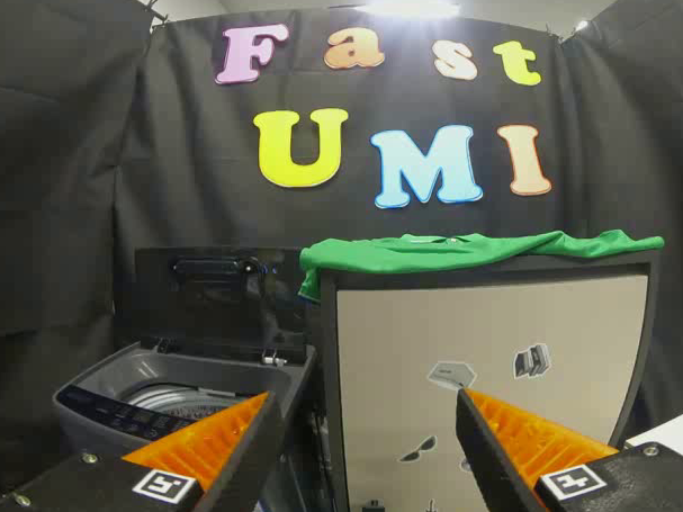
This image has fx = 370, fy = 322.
distance from camera to the spot at (386,355):
35cm
the spot at (555,350) depth (from camera):
33cm
Euclidean the cabinet at (429,421)–the green shirt at (479,251):
22cm
closer to viewer the cabinet at (429,421) vs the spot at (143,36):
the cabinet at (429,421)
range to the spot at (187,173):
113cm
depth reading for the green shirt at (479,251):
35cm
more distant: the spot at (68,174) or the spot at (374,171):
the spot at (374,171)
the spot at (382,297) depth (from camera):
35cm
